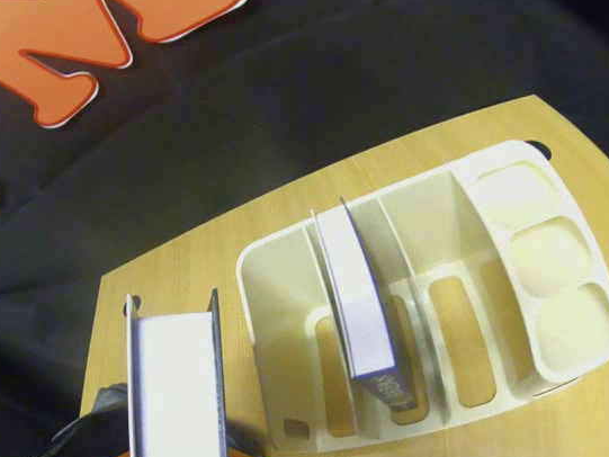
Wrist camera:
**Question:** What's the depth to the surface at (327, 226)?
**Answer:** 12.6 in

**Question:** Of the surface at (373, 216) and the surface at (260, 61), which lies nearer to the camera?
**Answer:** the surface at (373, 216)

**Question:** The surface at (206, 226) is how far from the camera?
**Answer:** 29.3 in

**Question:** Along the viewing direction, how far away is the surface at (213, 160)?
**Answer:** 23.8 in

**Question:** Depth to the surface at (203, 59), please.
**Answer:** 17.2 in

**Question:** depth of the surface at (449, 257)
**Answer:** 18.3 in

